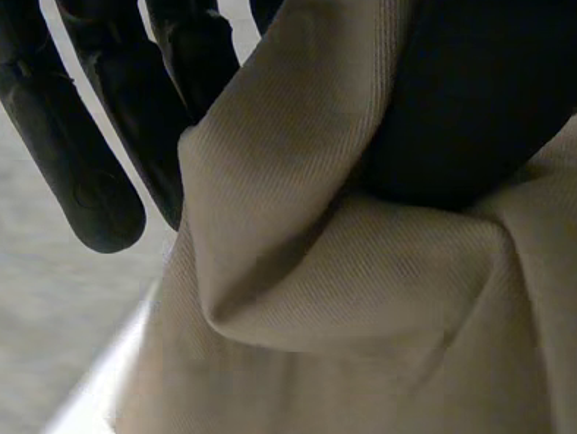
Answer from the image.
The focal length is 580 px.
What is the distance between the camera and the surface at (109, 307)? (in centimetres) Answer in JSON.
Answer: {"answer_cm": 50.4}
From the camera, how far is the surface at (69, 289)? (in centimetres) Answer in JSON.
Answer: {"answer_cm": 48.7}
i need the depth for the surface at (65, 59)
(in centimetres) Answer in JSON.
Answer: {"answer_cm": 54.9}
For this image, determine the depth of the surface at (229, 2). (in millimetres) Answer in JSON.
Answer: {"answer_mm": 705}
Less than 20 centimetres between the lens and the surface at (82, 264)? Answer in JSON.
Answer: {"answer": false}
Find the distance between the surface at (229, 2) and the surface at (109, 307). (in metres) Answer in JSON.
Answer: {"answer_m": 0.407}
